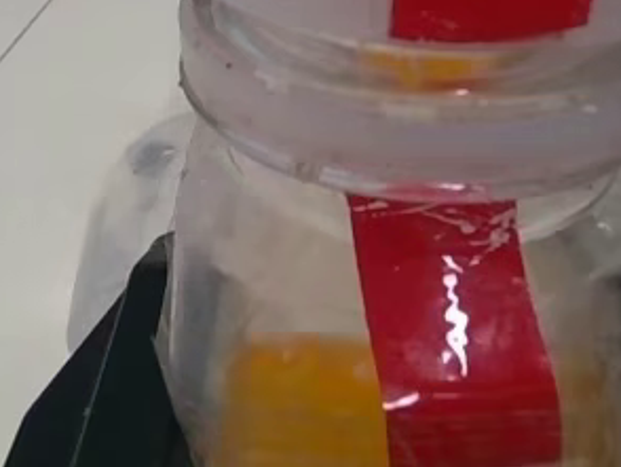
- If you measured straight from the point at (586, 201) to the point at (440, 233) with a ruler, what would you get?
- Around 0.012 meters.
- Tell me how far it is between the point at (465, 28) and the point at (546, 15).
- Around 0.005 meters.
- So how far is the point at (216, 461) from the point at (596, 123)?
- Around 0.037 meters.
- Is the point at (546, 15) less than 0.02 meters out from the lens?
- No.
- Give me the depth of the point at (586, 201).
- Around 0.062 meters.
